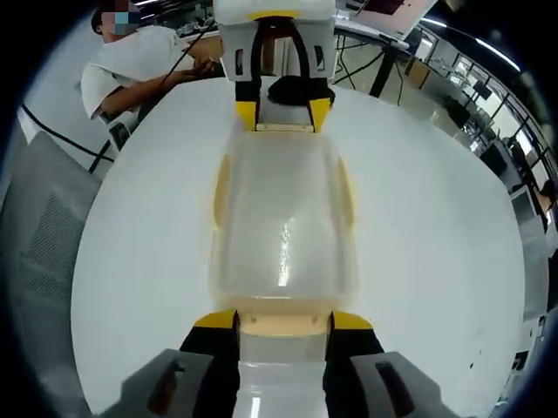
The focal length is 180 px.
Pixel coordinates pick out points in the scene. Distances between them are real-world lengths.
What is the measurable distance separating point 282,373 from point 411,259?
6.42 inches

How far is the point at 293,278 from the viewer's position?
4.80 inches

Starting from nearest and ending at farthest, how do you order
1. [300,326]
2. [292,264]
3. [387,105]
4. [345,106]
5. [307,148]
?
[300,326], [292,264], [307,148], [345,106], [387,105]

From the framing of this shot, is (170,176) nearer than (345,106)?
Yes

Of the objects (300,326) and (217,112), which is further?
(217,112)

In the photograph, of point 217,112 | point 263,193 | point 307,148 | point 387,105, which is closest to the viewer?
point 263,193

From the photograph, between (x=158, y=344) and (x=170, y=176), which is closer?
(x=158, y=344)

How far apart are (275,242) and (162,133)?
23.1 cm

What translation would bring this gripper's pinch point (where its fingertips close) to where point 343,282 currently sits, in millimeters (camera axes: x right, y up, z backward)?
(37, 10, -2)

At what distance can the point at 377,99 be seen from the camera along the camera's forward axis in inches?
10.82

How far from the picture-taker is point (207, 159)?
183 mm

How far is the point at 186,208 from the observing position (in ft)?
0.522

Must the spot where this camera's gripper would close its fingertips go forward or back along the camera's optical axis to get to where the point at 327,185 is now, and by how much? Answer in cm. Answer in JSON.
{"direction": "forward", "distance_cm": 2.6}

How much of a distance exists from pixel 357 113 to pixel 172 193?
11.23 inches

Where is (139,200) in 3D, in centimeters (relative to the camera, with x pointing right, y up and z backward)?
(-15.7, 2.5, -16.0)

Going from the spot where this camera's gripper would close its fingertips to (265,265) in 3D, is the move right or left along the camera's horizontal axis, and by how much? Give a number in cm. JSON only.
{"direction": "left", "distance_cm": 2.2}

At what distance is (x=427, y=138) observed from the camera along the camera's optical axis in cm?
24.4

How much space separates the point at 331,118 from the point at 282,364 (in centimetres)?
29.2

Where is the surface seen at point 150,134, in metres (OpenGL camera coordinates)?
(-0.198, 0.135, -0.202)

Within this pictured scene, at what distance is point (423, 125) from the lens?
0.865 feet

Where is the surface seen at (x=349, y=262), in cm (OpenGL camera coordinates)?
(5.7, -3.3, -14.3)

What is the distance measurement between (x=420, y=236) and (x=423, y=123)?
0.999 ft

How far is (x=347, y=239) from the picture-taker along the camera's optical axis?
0.486 feet

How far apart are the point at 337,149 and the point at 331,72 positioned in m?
0.095

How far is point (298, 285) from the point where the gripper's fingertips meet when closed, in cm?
1.5

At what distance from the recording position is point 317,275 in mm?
124

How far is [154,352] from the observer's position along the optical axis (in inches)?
4.11
